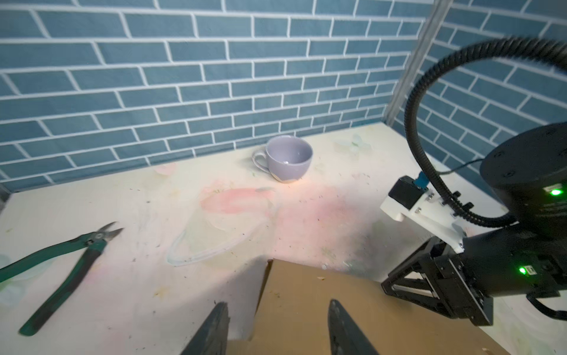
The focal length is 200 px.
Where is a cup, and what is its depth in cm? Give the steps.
Position in the image: (286, 153)
Opposite edges: (266, 144), (306, 170)
Size in the image = √((306 - 266)² + (170 - 144)²) = 48 px
Actual size ≈ 12.2 cm
Distance = focal length × actual size / size in the image = 200 × 12.2 / 48 = 50.8 cm
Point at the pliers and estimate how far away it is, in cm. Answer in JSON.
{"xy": [93, 240], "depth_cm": 37.1}
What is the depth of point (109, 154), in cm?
49.5
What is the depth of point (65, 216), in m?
0.41
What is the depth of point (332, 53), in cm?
58.1
